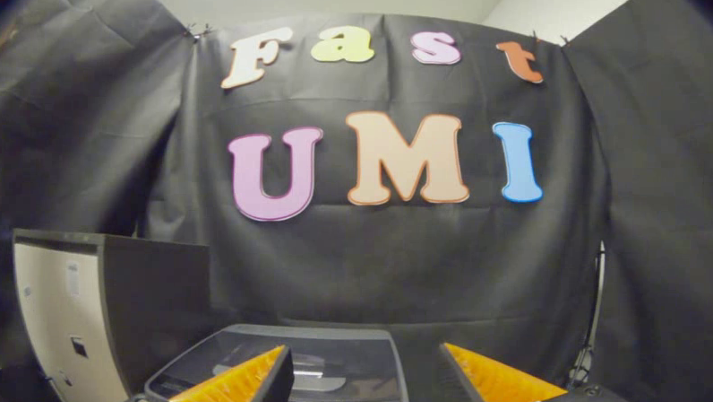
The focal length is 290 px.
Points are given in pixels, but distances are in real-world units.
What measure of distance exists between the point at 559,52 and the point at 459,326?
143.3 cm

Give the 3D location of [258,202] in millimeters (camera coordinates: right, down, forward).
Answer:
(-290, 0, 838)

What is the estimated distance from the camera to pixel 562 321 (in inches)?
27.55

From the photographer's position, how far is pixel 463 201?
0.795 meters

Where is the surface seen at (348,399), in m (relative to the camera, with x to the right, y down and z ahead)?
(-0.013, 0.293, 0.298)

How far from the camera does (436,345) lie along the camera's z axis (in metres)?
0.708

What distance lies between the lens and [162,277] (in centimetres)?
39.8

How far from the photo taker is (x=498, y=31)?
97.7 cm

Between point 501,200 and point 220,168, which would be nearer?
point 501,200

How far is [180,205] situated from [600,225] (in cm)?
145.5

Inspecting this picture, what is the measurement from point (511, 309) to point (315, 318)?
1.883ft

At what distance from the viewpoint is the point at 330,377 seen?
1.182ft

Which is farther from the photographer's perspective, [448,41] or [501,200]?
[448,41]

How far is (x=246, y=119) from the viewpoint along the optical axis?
2.991 ft

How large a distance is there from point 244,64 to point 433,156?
0.820 m

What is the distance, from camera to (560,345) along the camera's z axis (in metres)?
0.684

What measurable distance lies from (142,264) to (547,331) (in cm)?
105.7

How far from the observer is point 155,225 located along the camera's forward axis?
830 mm

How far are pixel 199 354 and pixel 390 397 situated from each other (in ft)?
1.113

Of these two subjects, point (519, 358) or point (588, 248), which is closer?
point (519, 358)

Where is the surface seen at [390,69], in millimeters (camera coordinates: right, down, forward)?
(110, -524, 919)
